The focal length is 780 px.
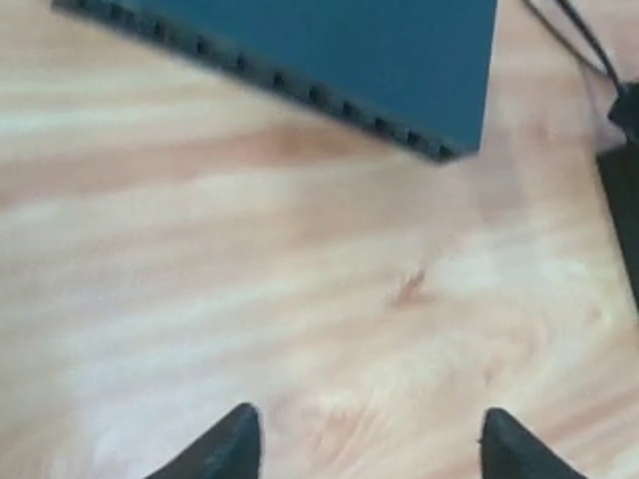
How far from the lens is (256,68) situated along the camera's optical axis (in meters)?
0.273

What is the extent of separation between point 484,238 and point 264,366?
0.389 feet

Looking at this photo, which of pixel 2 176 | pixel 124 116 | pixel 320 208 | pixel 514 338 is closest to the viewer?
pixel 2 176

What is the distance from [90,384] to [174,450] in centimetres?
3.4

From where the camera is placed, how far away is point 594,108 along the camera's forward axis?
0.386 m

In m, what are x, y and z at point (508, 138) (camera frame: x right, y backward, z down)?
(0.085, -0.351, -0.045)

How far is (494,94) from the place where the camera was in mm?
350

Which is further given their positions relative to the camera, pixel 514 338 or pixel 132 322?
pixel 514 338

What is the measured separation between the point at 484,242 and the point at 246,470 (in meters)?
0.225

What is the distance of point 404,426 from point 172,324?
3.96 inches

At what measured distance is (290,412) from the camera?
274 millimetres

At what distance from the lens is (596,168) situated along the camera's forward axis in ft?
1.243

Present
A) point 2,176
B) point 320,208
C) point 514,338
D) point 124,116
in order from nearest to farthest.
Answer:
point 2,176 → point 124,116 → point 320,208 → point 514,338

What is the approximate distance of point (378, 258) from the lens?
0.304 m

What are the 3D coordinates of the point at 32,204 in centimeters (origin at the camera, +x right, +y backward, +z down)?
(-8.6, -24.3, -1.0)

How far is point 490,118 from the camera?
34.7 cm

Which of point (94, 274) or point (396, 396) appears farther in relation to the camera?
point (396, 396)

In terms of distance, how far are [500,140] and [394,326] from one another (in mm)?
104

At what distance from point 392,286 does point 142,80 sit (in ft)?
0.386

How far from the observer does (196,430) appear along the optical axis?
25.5 cm

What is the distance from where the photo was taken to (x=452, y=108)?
1.003 ft

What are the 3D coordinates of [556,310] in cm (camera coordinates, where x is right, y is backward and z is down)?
(10.9, -35.0, 3.3)
